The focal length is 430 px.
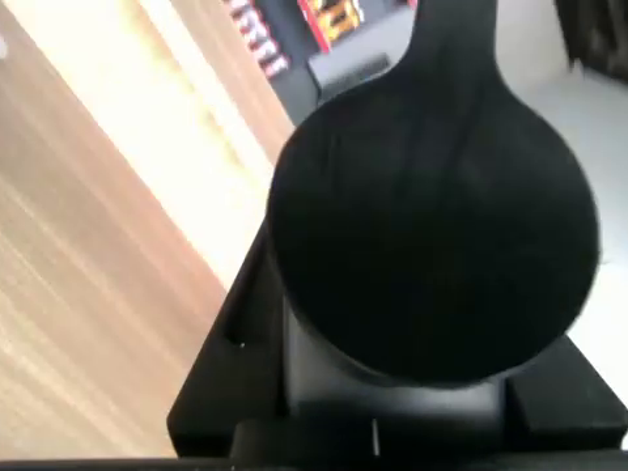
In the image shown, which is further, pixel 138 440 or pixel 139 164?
pixel 139 164

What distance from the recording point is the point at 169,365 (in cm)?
66.0

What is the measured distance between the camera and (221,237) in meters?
0.782

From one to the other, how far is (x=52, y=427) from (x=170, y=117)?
0.449 metres

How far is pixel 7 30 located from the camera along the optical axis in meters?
0.603

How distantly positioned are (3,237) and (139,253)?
8.36 inches

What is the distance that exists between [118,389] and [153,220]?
298mm

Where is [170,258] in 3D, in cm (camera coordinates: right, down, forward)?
(-24.9, 3.9, 75.5)

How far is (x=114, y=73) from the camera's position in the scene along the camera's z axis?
65.1cm

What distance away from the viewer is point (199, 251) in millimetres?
806

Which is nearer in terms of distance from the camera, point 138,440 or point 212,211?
point 138,440

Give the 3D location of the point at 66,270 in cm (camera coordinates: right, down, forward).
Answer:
(-31.4, 4.4, 55.2)

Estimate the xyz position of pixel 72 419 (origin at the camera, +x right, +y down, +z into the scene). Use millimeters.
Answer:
(-272, 208, 489)

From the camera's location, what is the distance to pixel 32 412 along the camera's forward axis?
453mm

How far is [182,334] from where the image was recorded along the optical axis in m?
0.715

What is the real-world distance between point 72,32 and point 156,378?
51.8 cm

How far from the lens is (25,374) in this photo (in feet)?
1.511

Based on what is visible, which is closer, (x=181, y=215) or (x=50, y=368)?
(x=50, y=368)

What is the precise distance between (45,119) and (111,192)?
134 millimetres

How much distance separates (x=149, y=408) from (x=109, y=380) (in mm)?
77

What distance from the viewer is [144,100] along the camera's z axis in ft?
2.182
